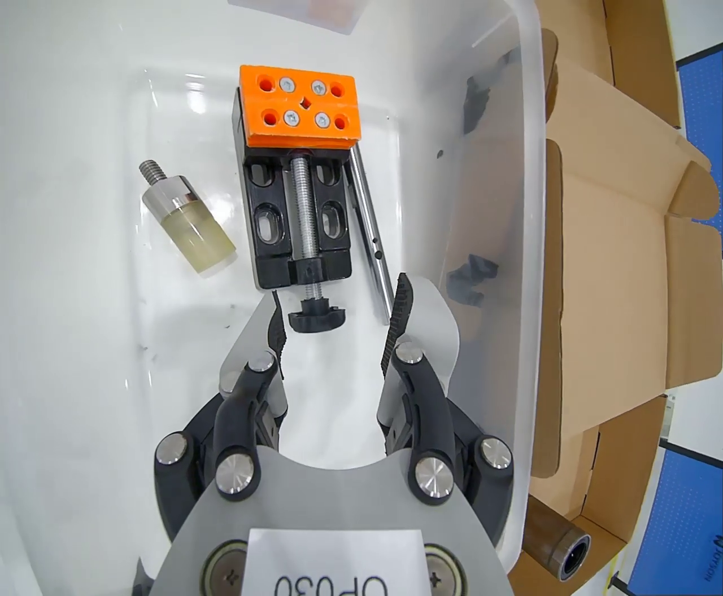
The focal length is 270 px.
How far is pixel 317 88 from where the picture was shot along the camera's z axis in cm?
13.0

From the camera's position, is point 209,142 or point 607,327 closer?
point 209,142

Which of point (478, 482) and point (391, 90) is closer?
point (478, 482)

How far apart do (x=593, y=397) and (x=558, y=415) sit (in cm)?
14.6

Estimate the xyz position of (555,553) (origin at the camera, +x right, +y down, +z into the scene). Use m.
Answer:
(0.194, 0.234, 0.229)

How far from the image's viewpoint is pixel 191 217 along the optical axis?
138mm

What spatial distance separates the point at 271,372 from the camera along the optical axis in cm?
8.8

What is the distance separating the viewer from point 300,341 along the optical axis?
18.5 cm

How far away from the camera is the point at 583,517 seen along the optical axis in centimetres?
34.5

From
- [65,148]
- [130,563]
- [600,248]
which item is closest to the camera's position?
[65,148]

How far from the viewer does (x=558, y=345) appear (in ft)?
0.40

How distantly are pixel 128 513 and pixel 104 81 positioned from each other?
246 millimetres

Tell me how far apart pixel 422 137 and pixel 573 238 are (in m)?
0.14

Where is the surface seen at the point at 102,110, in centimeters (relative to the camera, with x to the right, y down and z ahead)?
(-12.9, -10.0, 13.8)

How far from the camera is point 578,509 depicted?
338 mm

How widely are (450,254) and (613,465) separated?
41.1 centimetres

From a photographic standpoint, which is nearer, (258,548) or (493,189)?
(258,548)

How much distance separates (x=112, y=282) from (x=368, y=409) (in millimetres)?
179

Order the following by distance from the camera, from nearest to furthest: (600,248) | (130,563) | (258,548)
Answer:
(258,548) < (130,563) < (600,248)

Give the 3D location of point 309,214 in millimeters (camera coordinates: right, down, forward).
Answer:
(-21, -45, 151)

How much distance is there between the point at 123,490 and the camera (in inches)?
6.12

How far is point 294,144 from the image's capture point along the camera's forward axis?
13.4 cm

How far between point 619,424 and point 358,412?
0.37 metres
